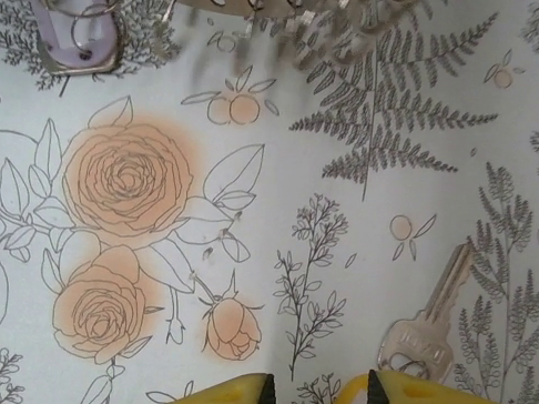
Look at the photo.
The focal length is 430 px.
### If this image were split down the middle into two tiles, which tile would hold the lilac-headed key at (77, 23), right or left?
Left

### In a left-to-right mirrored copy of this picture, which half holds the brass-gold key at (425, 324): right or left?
Left

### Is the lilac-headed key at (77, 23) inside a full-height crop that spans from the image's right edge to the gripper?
No

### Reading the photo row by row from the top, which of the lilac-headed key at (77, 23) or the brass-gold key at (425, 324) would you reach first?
The lilac-headed key

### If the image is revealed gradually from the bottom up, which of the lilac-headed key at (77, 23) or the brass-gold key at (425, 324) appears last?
The lilac-headed key

